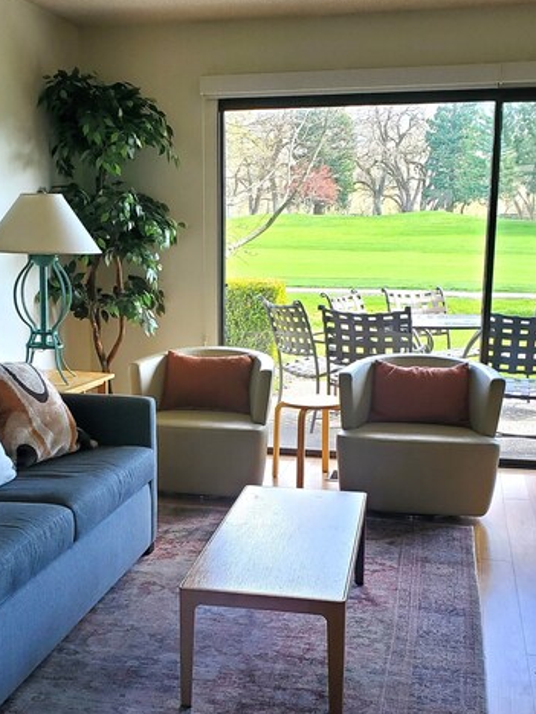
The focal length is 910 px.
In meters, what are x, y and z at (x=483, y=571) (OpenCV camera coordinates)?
(0.85, 0.85, 3.62)

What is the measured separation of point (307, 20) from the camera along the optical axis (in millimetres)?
5160

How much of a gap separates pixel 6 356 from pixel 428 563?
2373 mm

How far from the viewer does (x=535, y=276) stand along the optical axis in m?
5.29

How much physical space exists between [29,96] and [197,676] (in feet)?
11.0

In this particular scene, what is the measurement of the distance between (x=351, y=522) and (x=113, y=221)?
2504 mm

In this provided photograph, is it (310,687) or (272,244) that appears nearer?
(310,687)

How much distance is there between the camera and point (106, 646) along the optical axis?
2.88 meters

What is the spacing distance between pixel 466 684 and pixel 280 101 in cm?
363

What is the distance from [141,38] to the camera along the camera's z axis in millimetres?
5361

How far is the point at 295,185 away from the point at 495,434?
2.04 m

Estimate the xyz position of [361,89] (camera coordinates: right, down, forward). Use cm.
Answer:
(50, -146, 515)

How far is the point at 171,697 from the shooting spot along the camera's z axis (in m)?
2.55

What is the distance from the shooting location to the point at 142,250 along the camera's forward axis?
498 centimetres

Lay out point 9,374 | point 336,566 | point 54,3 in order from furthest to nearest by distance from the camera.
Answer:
point 54,3
point 9,374
point 336,566

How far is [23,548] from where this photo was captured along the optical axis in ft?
8.21

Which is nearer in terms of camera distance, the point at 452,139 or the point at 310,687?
the point at 310,687

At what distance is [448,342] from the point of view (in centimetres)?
543

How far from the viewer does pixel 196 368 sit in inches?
183

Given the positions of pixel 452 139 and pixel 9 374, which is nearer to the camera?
pixel 9 374

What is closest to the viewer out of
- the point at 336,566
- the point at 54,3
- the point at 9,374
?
the point at 336,566

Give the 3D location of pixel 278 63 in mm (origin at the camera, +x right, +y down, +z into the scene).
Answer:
(54, -1628, 5225)

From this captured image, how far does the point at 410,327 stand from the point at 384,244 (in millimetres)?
588
